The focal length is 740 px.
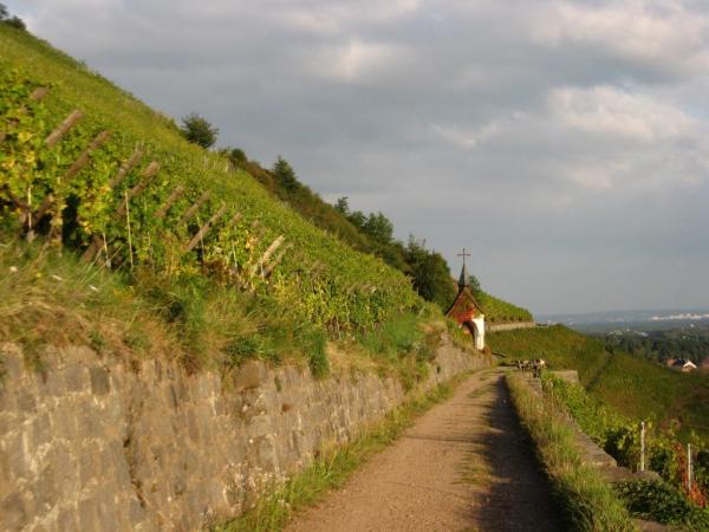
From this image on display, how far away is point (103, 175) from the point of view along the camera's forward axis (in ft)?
26.8

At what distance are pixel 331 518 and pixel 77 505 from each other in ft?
11.5

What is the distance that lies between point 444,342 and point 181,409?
23.6 m

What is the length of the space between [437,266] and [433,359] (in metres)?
40.1

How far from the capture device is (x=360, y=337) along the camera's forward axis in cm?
1733

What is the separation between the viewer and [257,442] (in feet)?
26.2

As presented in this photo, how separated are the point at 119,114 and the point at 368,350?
23.9 meters

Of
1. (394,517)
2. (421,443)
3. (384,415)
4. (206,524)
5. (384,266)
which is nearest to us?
(206,524)

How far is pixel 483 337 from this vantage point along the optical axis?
215 feet

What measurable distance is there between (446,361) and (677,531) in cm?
2281

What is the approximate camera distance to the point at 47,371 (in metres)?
4.70

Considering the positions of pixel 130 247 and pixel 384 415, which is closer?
pixel 130 247

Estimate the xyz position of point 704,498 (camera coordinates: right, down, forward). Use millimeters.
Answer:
(6262, 4150, 13148)

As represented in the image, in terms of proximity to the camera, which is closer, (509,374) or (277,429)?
(277,429)

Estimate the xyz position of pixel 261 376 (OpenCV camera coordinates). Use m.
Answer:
(-1.05, 1.25, 8.33)

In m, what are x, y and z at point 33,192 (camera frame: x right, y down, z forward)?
(-3.26, -0.75, 7.46)

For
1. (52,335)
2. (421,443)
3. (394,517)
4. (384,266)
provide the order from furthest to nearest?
(384,266), (421,443), (394,517), (52,335)

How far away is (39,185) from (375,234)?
58.0m

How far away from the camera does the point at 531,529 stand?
23.9 ft

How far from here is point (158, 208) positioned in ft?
30.9

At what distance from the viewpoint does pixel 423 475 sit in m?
9.89

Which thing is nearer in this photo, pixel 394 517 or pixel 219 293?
pixel 394 517

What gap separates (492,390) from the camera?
24.4m
